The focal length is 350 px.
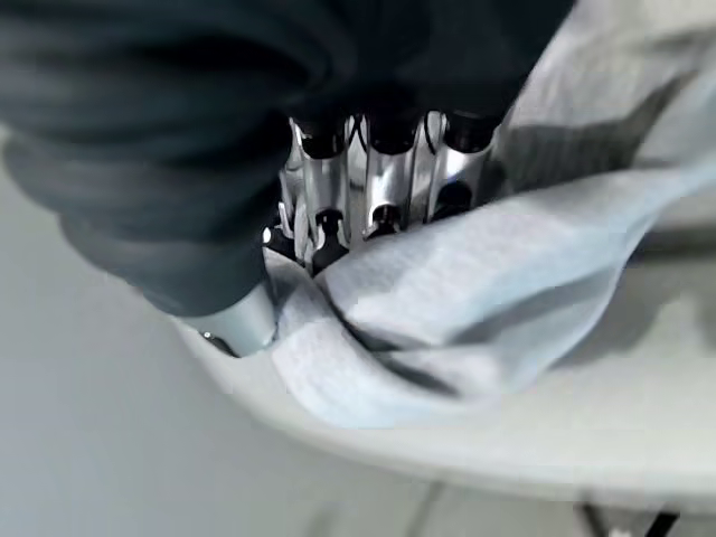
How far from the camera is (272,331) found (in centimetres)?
9.8

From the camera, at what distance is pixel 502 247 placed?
0.278 feet

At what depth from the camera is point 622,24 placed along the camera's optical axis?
4.93 inches

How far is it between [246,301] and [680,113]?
128mm

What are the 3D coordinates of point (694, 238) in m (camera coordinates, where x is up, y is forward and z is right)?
(0.020, 0.149, 0.150)

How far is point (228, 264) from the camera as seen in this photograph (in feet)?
0.238

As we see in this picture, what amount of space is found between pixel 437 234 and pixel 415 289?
1.5 cm

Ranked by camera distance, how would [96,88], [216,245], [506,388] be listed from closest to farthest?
[96,88] < [216,245] < [506,388]

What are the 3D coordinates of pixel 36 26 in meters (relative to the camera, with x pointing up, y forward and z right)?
(0.028, 0.037, -0.033)

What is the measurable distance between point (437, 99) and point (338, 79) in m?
0.025

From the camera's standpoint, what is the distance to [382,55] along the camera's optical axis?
2.51 inches

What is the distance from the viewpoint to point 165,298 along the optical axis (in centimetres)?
7.6

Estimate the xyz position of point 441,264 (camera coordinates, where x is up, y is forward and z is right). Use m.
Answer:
(0.005, 0.089, 0.025)

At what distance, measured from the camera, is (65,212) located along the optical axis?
0.183ft

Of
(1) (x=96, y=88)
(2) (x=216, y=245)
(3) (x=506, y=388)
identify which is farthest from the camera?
(3) (x=506, y=388)

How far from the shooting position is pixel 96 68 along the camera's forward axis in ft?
0.132

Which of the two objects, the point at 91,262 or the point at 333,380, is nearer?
the point at 91,262

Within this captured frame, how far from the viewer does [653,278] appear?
0.147 metres

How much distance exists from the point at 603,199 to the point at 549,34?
3.9cm

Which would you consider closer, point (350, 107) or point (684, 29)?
point (350, 107)

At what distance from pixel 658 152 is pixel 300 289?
105 millimetres

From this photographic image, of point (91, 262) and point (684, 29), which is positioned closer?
point (91, 262)
